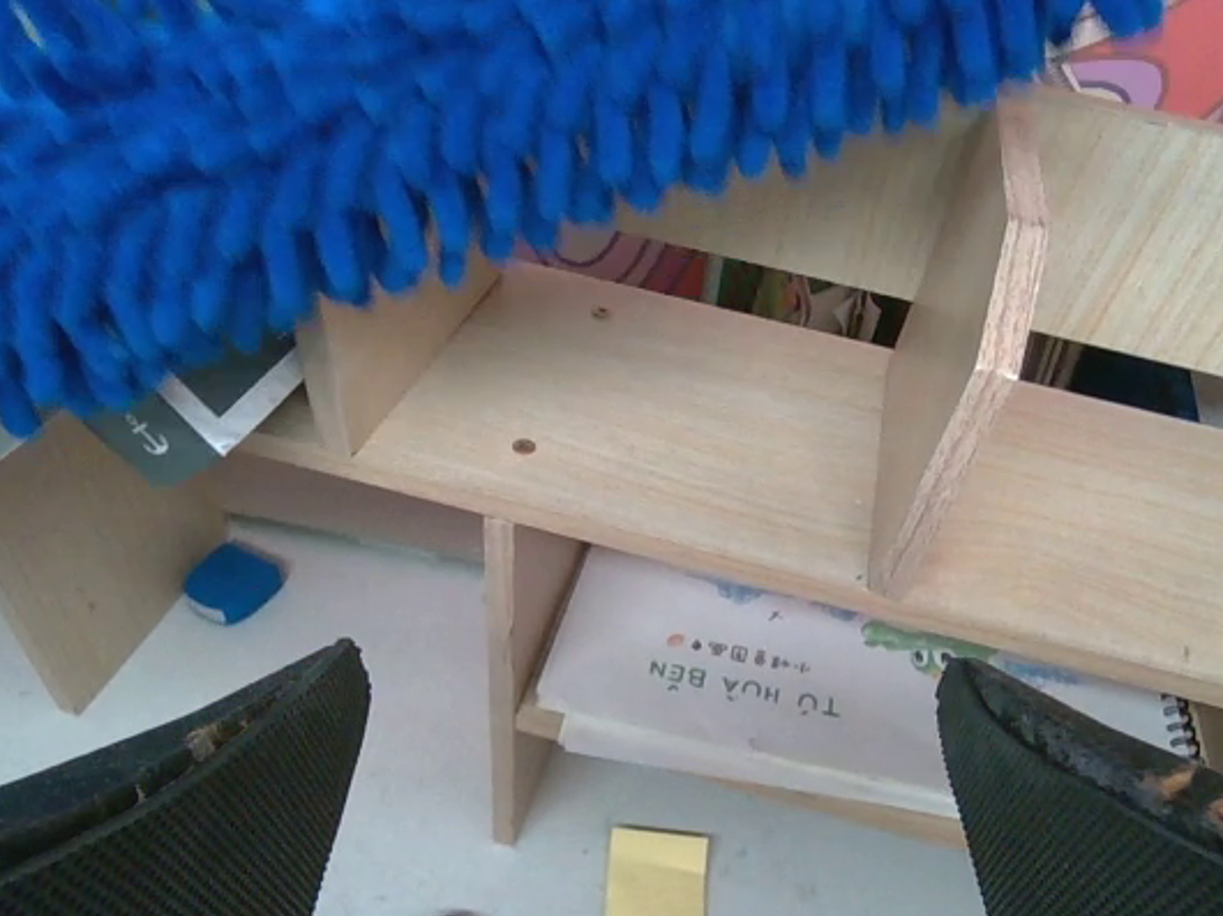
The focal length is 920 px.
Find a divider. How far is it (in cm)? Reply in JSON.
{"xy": [965, 340], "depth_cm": 24.8}
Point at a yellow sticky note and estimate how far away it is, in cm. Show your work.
Pixel: (656, 866)
Edge pixels: (605, 904), (704, 912)
Size in pixels = sqrt((704 - 605)**2 + (912 - 904)**2) = 99 px
Real size ~ 5.0 cm
Depth = focal length * real size / size in pixels = 920 * 5.0 / 99 = 46.5 cm
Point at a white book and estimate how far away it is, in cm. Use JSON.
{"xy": [677, 670], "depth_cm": 40.1}
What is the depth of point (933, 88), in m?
0.212
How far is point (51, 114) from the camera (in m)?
0.194
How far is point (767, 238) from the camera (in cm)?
35.9
